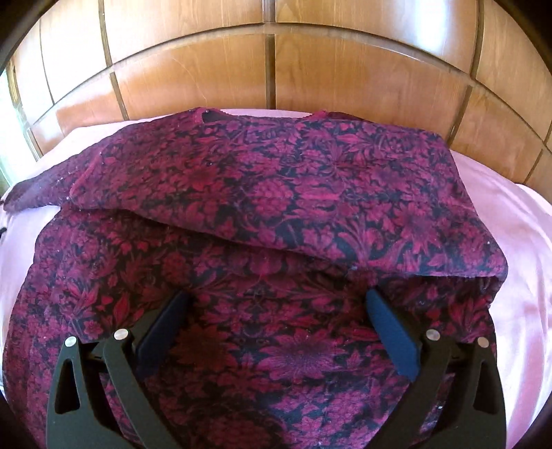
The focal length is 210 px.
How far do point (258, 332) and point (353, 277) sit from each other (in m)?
0.063

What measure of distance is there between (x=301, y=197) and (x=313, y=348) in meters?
0.090

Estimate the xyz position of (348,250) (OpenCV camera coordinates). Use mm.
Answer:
(41, 11, 112)

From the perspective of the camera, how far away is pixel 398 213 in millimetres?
119

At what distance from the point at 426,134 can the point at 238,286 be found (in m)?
0.207

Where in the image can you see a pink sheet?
[517,242]

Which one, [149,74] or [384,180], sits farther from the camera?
[149,74]

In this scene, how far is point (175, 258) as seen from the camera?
0.131 m

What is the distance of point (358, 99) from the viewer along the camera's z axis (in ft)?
1.062

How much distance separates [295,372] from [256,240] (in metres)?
0.077

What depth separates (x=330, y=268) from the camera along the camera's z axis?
0.121 metres

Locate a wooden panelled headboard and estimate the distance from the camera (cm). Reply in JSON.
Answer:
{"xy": [276, 69], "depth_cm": 30.4}

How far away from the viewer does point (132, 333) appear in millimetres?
68

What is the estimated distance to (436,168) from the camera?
134 mm

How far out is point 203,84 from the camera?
13.26 inches

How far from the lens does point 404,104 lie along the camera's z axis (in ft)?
0.986

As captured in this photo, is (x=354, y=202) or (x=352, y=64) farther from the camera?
(x=352, y=64)

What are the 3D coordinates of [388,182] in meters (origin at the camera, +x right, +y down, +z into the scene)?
(0.081, -0.033, 0.132)
